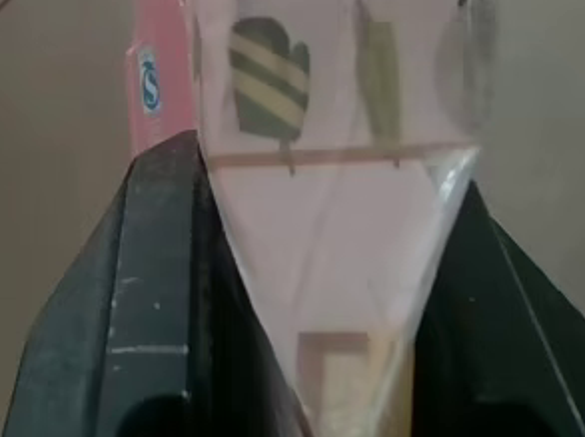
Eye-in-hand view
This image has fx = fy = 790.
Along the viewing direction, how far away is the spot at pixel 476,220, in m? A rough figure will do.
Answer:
0.07
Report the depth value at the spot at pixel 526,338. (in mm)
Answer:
66
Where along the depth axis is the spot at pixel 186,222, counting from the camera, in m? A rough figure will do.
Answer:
0.07
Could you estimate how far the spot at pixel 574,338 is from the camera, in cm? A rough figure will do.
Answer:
7
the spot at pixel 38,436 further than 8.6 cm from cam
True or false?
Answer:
false
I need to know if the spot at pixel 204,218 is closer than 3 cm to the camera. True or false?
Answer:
false
